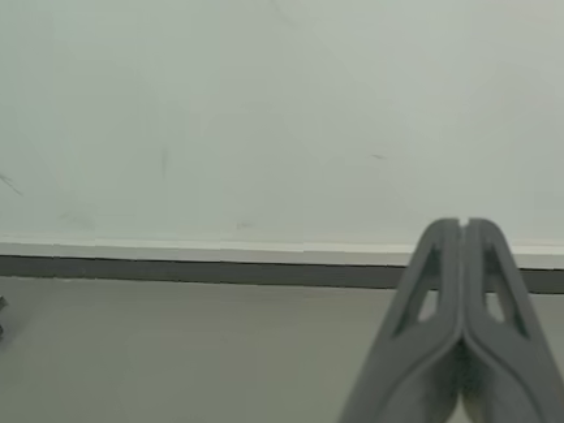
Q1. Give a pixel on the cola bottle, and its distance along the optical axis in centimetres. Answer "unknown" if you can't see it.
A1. unknown

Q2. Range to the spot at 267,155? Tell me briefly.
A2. Relative to the camera, the spot at 267,155 sits at a depth of 77.9 cm.

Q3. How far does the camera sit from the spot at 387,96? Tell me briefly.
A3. The spot at 387,96 has a depth from the camera of 66.8 cm.

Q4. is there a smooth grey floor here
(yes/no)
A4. Yes

